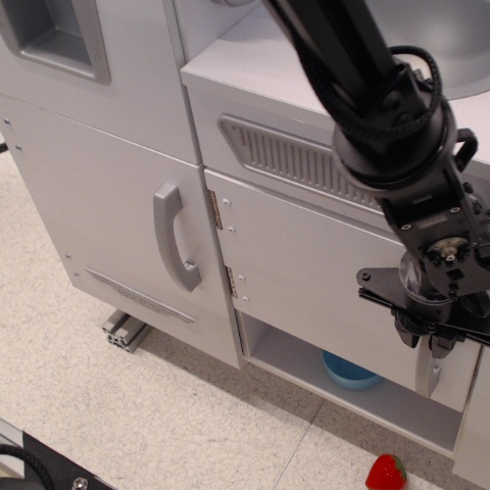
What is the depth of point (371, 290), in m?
0.407
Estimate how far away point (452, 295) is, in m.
0.336
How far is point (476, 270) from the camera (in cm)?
31.1
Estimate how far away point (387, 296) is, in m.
0.401
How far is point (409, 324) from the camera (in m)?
0.409
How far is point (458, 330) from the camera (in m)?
0.399
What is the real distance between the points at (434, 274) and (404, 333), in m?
0.127
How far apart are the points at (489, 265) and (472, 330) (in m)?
0.073
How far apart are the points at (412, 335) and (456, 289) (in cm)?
10.7
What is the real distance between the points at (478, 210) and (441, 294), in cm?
5.2
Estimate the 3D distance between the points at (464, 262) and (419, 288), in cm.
5.4
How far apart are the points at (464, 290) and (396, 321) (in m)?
0.089
